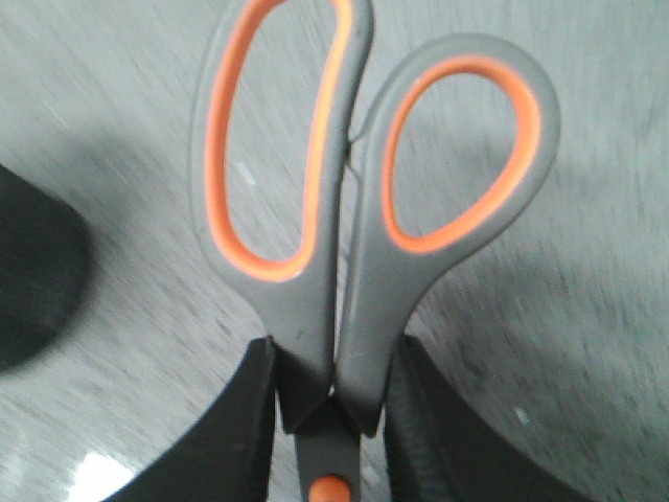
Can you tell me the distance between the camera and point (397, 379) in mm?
97

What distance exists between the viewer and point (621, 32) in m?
0.24

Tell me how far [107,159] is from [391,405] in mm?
208

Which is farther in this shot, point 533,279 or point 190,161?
point 533,279

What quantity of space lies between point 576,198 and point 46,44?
28.4cm

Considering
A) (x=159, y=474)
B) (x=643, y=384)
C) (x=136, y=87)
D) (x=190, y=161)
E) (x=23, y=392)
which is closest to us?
(x=159, y=474)

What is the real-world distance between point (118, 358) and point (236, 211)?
7.9 centimetres

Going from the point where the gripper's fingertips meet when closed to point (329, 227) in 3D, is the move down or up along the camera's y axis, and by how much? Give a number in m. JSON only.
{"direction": "up", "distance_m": 0.034}

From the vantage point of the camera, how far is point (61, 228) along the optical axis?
0.708 feet

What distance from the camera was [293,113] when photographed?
25.0 centimetres

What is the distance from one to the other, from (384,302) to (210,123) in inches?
2.05

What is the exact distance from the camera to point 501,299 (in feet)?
0.66

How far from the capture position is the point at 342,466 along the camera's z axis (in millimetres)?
118

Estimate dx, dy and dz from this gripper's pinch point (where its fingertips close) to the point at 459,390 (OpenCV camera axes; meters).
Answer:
(0.044, 0.024, 0.074)

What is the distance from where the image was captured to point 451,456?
7.0 centimetres

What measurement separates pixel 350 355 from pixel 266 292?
0.89 inches

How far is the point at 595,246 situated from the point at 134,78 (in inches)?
9.26

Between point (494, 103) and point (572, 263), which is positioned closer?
point (572, 263)

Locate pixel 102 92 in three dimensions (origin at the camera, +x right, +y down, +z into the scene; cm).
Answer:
(-12.3, -7.7, 26.9)

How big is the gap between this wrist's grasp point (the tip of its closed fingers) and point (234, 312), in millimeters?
107

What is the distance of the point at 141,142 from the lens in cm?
25.5

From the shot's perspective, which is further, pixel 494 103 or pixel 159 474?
pixel 494 103

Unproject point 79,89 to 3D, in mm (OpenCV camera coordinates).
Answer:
(-136, -79, 271)

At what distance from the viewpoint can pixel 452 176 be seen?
22.6 centimetres

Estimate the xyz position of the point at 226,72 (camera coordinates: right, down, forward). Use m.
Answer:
(-0.023, -0.034, 0.106)

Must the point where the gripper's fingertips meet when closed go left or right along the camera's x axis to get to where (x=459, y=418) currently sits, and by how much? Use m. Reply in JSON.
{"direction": "right", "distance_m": 0.018}

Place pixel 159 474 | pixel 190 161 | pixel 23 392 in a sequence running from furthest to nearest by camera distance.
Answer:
1. pixel 23 392
2. pixel 190 161
3. pixel 159 474
